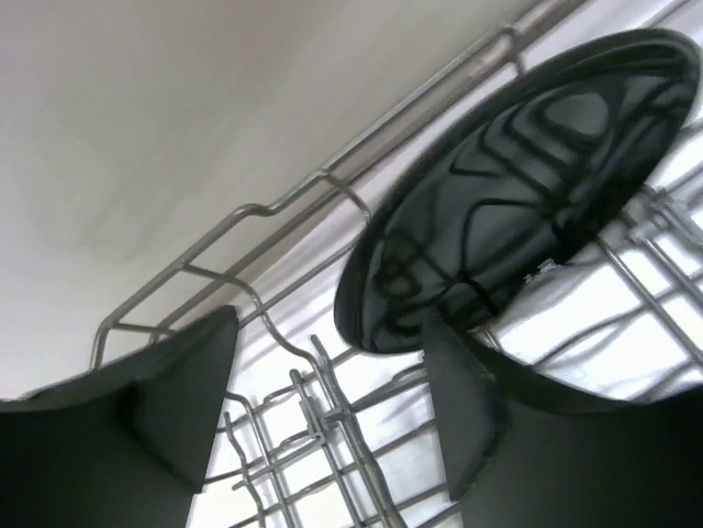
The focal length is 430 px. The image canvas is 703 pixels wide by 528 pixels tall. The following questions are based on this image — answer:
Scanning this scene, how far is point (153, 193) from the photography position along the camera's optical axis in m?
0.21

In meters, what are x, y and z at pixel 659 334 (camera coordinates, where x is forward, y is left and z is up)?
(0.192, -0.142, -0.030)

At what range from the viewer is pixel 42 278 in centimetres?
22.1

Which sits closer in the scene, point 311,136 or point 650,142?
point 650,142

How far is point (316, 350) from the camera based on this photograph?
0.27 m

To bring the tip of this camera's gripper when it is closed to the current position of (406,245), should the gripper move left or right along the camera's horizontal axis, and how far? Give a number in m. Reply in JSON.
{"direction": "right", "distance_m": 0.026}

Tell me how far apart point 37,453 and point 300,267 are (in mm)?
233

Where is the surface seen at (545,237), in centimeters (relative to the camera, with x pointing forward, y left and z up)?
(16.9, -7.9, 1.2)

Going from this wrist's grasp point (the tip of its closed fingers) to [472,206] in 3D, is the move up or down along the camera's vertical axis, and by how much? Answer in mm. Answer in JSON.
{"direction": "up", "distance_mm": 37}

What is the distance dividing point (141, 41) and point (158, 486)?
152 millimetres

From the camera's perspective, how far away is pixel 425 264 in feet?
0.49

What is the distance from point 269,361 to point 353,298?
0.15 meters

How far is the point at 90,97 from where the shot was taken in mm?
165

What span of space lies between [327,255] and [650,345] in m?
0.18

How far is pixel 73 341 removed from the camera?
0.27 meters

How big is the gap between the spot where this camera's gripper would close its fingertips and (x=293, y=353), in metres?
0.13

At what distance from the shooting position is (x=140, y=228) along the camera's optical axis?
22.8 centimetres

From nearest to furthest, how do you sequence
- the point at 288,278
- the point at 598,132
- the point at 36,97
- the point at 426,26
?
the point at 598,132 → the point at 36,97 → the point at 426,26 → the point at 288,278

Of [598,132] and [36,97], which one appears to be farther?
[36,97]

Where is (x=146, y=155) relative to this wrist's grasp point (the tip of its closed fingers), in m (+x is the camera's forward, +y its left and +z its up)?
(0.047, 0.085, 0.068)

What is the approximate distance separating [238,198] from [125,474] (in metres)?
0.19

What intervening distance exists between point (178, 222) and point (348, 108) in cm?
11.3

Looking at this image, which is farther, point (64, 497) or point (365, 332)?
point (365, 332)

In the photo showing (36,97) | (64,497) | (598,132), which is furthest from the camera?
(36,97)

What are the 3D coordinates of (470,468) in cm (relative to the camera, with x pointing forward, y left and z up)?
(9.8, -2.9, -4.6)

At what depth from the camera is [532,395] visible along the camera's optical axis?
7.3cm

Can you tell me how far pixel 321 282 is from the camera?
28.1 cm
